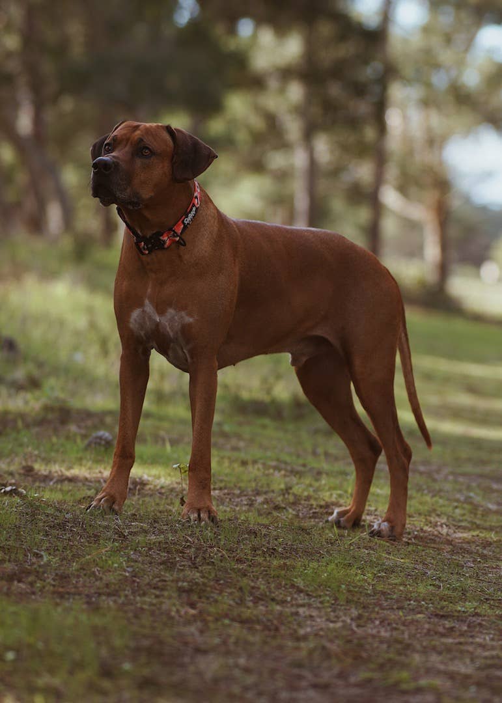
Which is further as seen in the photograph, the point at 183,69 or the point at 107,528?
the point at 183,69

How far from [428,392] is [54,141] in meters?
26.7

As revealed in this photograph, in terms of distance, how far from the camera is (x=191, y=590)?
3.88 m

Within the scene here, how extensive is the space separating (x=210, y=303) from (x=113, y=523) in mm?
1272

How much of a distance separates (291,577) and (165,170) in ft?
7.27

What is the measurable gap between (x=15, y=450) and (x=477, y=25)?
36.7 metres

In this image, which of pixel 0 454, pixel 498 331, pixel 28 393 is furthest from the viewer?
pixel 498 331

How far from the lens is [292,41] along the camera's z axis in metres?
33.7

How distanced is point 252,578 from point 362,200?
34.9 meters

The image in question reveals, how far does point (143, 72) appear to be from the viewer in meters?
23.6

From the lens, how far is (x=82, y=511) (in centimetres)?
504

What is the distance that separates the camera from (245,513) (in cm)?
559

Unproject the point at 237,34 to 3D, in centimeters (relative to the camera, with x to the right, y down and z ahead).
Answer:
(-44, -1010, 2964)

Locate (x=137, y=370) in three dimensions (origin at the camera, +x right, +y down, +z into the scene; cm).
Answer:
(-64, 10, 524)

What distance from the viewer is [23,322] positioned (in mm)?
12422

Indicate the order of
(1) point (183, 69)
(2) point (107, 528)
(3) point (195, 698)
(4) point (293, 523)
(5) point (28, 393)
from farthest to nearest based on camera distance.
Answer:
(1) point (183, 69) > (5) point (28, 393) > (4) point (293, 523) > (2) point (107, 528) > (3) point (195, 698)

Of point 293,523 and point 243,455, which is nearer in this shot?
point 293,523

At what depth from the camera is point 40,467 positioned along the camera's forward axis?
671 centimetres

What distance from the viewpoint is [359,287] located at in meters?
5.87

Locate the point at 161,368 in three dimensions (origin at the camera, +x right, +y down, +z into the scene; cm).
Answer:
(-107, 21, 1105)

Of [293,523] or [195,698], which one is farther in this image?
[293,523]

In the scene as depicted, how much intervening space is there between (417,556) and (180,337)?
70.5 inches

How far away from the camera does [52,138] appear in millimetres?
37156
